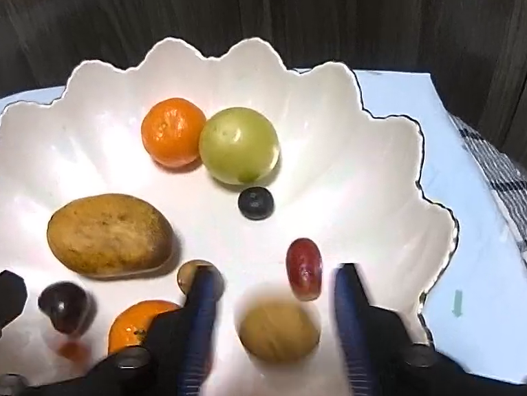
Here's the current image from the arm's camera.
Picture the camera frozen in place: which way must the dark plum move to reach the horizontal centre of the image?
Answer: right
quick one: does the dark plum move right or left to get to the green fruit at pixel (239, 146)?
Answer: right
is a 7 centimeters opening between the fingers too small for the green fruit at pixel (239, 146)?
Answer: no
